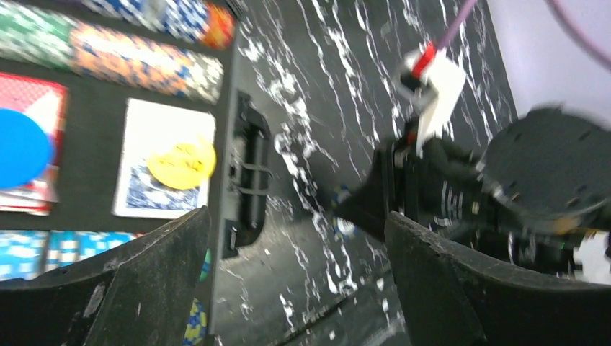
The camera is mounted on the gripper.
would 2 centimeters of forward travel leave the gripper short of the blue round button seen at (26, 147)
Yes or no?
yes
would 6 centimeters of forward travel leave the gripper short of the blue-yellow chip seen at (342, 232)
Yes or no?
yes
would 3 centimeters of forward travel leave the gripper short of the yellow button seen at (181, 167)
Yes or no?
yes
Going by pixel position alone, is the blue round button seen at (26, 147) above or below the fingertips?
above
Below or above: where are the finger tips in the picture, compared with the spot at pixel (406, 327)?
above
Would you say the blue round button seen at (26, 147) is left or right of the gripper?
left
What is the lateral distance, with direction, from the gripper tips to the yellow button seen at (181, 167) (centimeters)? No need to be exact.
left: 9
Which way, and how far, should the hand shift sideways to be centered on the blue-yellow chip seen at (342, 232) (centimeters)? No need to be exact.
right: 6
